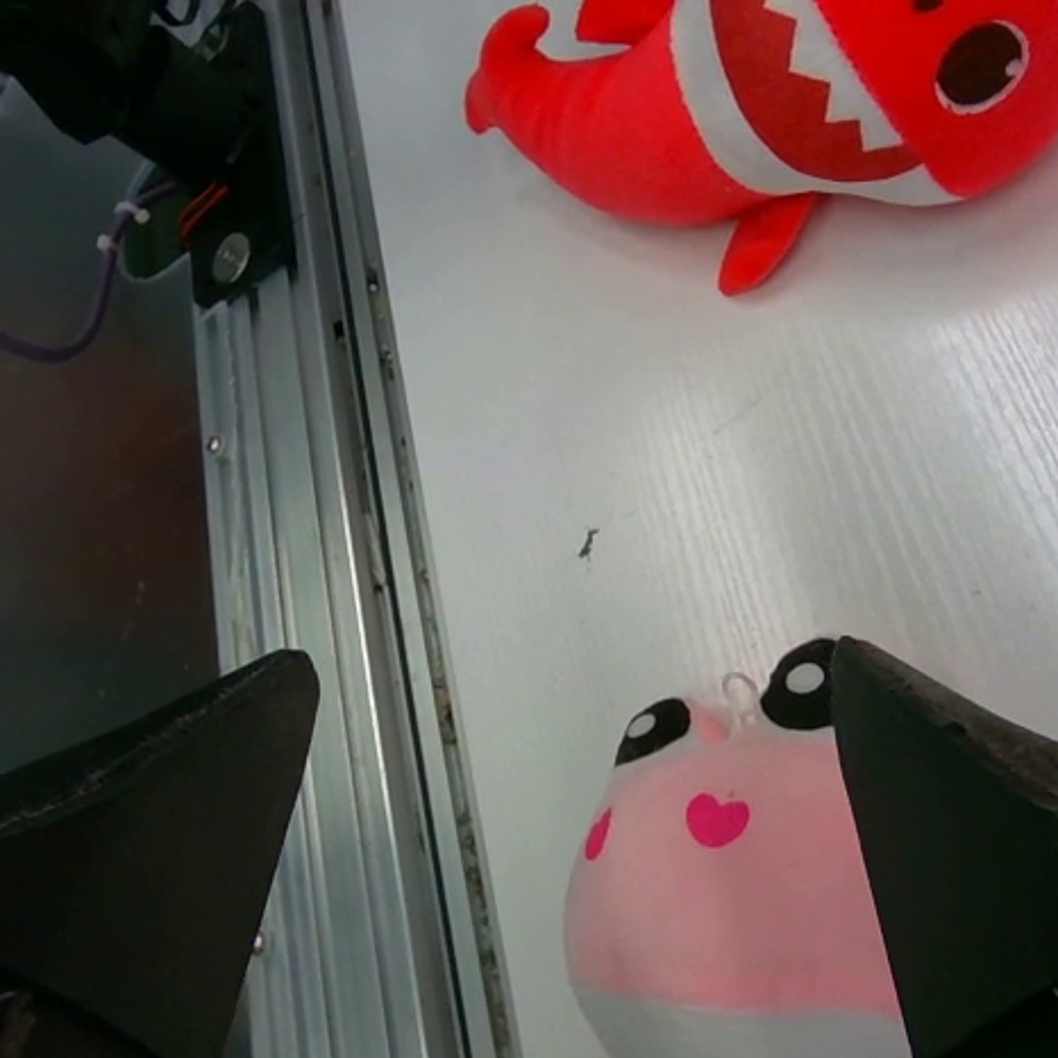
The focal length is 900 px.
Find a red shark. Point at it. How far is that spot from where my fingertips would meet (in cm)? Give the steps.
Where the fingertips would meet: pixel (570, 668), depth ≈ 14.9 cm
Red shark: pixel (741, 112), depth ≈ 26.5 cm
Forward = object depth - fingertip depth = 26.5 - 14.9 = 11.6 cm
Right of the fingertips ≈ 4.7 cm
Down from the fingertips ≈ -15.0 cm
Distance = sqrt(forward^2 + right^2 + down^2) = sqrt(11.6^2 + 4.7^2 + (-15.0)^2) = 19.5 cm
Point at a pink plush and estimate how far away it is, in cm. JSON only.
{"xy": [725, 947], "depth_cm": 19.9}
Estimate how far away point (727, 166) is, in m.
0.28
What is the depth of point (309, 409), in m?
0.43
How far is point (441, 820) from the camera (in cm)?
34.4
